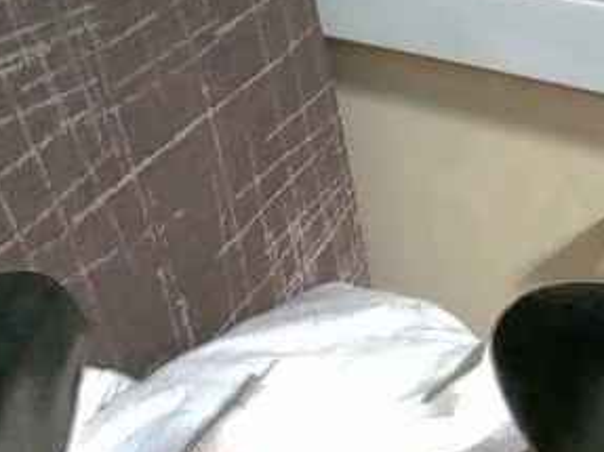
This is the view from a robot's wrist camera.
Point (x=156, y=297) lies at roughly 27.4 cm from the camera.
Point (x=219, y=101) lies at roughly 30.2 cm from the camera.
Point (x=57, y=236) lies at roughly 23.9 cm from the camera.
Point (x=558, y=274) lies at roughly 43.5 cm from the camera.
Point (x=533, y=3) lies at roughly 38.5 cm from the camera.
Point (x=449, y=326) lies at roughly 26.7 cm from the camera.
